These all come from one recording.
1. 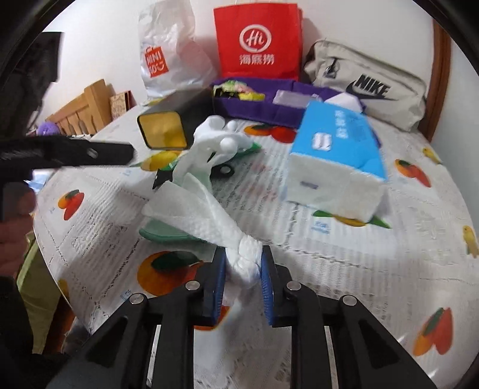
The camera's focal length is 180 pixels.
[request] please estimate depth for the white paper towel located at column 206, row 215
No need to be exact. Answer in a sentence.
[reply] The camera is separated from the white paper towel located at column 206, row 215 by 11 cm.
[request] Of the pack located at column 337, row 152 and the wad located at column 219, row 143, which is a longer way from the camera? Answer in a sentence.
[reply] Between the wad located at column 219, row 143 and the pack located at column 337, row 152, the one that lies farther from the camera is the wad.
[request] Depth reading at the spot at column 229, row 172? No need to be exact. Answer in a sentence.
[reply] The camera sees the spot at column 229, row 172 at a depth of 20 cm.
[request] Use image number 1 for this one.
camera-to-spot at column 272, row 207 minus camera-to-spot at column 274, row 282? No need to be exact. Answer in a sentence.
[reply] Compared with the spot at column 274, row 282, the spot at column 272, row 207 is farther from the lens by 9 cm.
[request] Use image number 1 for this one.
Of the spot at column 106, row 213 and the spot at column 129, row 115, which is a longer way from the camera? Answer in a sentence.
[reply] Between the spot at column 106, row 213 and the spot at column 129, row 115, the greater distance from the camera belongs to the spot at column 129, row 115.
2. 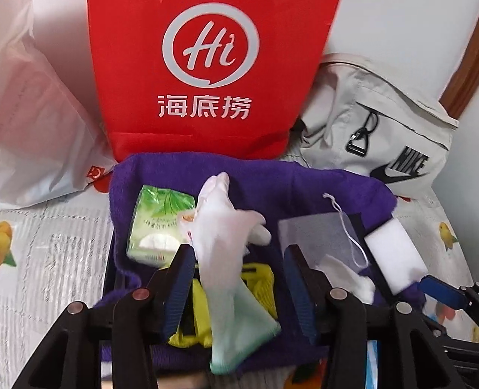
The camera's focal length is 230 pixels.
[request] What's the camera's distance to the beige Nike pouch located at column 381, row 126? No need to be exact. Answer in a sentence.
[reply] The z-distance from the camera to the beige Nike pouch located at column 381, row 126 is 25 cm.
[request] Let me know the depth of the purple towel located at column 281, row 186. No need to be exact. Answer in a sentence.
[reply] The scene depth at the purple towel located at column 281, row 186 is 26 cm.
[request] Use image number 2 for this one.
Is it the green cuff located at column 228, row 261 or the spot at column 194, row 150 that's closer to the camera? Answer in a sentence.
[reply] Between the spot at column 194, row 150 and the green cuff located at column 228, row 261, the nearer to the camera turns out to be the green cuff located at column 228, row 261.
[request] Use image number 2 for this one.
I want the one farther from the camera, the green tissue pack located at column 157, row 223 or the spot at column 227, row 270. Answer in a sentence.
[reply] Comparing the spot at column 227, row 270 and the green tissue pack located at column 157, row 223, the more distant object is the green tissue pack located at column 157, row 223.
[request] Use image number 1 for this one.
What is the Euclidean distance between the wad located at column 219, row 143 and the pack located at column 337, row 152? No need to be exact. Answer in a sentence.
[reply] The distance from the wad located at column 219, row 143 to the pack located at column 337, row 152 is 11 cm.
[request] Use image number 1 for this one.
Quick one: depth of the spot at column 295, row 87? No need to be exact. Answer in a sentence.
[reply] As far as I can tell, the spot at column 295, row 87 is 37 cm from the camera.
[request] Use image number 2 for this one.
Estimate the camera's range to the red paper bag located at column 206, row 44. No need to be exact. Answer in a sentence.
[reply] From the lens, the red paper bag located at column 206, row 44 is about 17 cm away.
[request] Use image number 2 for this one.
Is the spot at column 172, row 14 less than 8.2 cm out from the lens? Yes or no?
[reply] No
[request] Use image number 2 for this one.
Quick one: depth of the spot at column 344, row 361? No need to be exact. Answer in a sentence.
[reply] The spot at column 344, row 361 has a depth from the camera of 5 cm.
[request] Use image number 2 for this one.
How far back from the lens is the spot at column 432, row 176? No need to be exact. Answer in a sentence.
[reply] The depth of the spot at column 432, row 176 is 31 cm.
